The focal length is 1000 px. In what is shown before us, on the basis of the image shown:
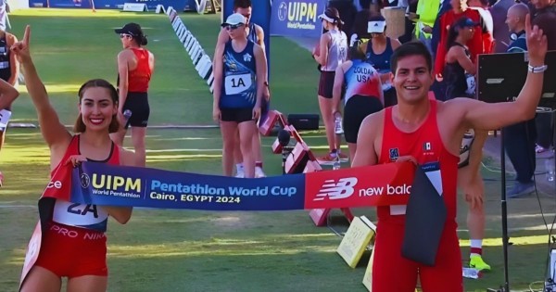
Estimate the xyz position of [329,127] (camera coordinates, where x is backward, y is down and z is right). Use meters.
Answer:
(-13.44, -0.25, 0.69)

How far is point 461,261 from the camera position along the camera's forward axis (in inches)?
200

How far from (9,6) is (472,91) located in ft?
116

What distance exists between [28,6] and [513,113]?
48.4 metres

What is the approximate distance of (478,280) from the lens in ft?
26.0

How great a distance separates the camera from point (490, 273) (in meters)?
8.12

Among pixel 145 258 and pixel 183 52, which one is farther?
pixel 183 52

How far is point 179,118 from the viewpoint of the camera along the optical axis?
57.1ft

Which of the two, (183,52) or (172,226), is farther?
(183,52)

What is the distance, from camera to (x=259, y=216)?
10383 millimetres

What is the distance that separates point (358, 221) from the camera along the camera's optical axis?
28.2 feet

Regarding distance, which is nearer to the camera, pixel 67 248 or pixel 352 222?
pixel 67 248

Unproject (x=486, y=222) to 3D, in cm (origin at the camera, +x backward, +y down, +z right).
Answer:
(-997, 77, 209)

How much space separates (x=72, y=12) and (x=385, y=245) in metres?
44.9

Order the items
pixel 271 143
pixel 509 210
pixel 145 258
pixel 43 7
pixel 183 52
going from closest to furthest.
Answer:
pixel 145 258, pixel 509 210, pixel 271 143, pixel 183 52, pixel 43 7

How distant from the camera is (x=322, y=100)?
13.9 metres

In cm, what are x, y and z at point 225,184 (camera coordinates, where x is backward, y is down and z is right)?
(-550, 21, -29)

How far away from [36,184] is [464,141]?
546cm

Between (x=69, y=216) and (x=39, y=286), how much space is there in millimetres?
407

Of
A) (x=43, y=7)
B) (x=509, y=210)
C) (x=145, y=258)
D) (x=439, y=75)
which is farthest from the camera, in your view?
(x=43, y=7)

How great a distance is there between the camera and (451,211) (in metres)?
5.06

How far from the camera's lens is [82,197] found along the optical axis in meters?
5.30

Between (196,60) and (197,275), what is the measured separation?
57.5ft
